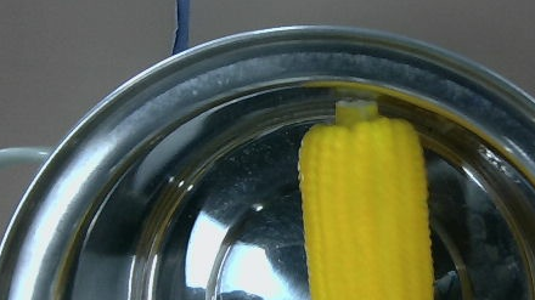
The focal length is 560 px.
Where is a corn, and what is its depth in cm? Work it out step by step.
Pixel: (370, 276)
Edges: (309, 280), (433, 270)
Span in pixels = sqrt((433 - 309)**2 + (280 - 270)**2) = 124 px
Real span ~ 5.3 cm
Distance = focal length * real span / span in pixels = 560 * 5.3 / 124 = 23.9 cm
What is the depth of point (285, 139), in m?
0.275
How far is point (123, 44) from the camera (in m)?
0.337
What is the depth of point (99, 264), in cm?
22.9
